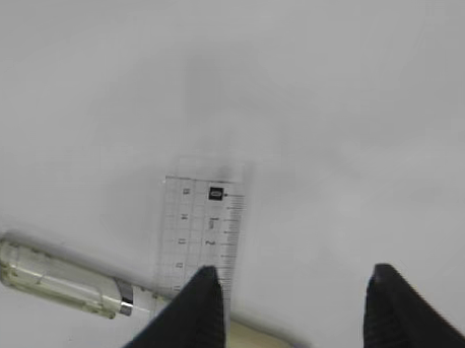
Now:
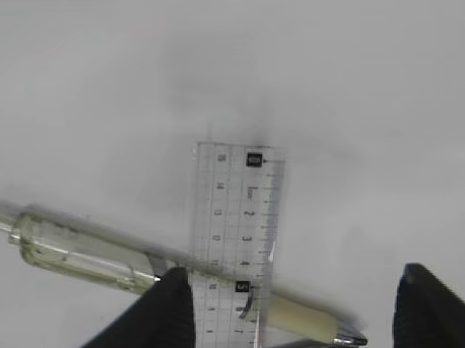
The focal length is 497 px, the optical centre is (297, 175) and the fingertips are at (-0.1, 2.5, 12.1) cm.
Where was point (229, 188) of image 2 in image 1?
[192, 219]
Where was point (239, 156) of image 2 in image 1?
[202, 190]
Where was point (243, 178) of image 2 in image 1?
[205, 210]
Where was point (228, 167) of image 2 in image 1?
[192, 200]
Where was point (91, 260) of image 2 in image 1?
[63, 284]
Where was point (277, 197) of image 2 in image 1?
[236, 228]
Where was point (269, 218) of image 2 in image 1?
[229, 248]
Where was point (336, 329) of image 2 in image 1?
out of view
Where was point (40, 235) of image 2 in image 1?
[17, 259]
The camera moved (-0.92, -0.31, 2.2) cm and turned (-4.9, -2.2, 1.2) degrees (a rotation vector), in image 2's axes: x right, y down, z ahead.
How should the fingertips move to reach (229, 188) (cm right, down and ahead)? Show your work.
Same point in image 1: (192, 219)
Lens distortion: small
Corrected for the turn = (192, 219) rotated by (4.9, 2.2, -1.2) degrees = (213, 178)
Parallax in x = 213 − 229 = -16 px
Pixels from centre = 213 − 297 = -84 px
Depth = (focal length × move right − pixels from centre × move ahead) ÷ parallax = (497 × (-0.92) − (-84) × 2.2) ÷ (-16) = (-457.24 − (-184.8)) ÷ (-16) = -272.44 ÷ (-16) = 17.0 cm
Right of the camera = (x − centre x) × depth ÷ focal length = (229 − 297) × 17.0 ÷ 497 = -2.3 cm
Down from the camera = (y − centre y) × depth ÷ focal length = (188 − 175) × 17.0 ÷ 497 = 0.4 cm
From the fingertips = (right, down, depth) − fingertips = (-2.3, 0.4, 17.0) − (-0.1, 2.5, 12.1) = (-2.2, -2.1, 4.9) cm
Between the fingers? no
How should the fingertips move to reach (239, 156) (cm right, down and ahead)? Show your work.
Same point in image 1: (202, 190)
Lens distortion: small
Corrected for the turn = (202, 190) rotated by (4.9, 2.2, -1.2) degrees = (221, 149)
Parallax in x = 221 − 239 = -18 px
Pixels from centre = 221 − 297 = -76 px
Depth = (focal length × move right − pixels from centre × move ahead) ÷ parallax = (497 × (-0.92) − (-76) × 2.2) ÷ (-18) = (-457.24 − (-167.2)) ÷ (-18) = -290.04 ÷ (-18) = 16.1 cm
Right of the camera = (x − centre x) × depth ÷ focal length = (239 − 297) × 16.1 ÷ 497 = -1.9 cm
Down from the camera = (y − centre y) × depth ÷ focal length = (156 − 175) × 16.1 ÷ 497 = -0.6 cm
From the fingertips = (right, down, depth) − fingertips = (-1.9, -0.6, 16.1) − (-0.1, 2.5, 12.1) = (-1.8, -3.1, 4.0) cm
Between the fingers? no
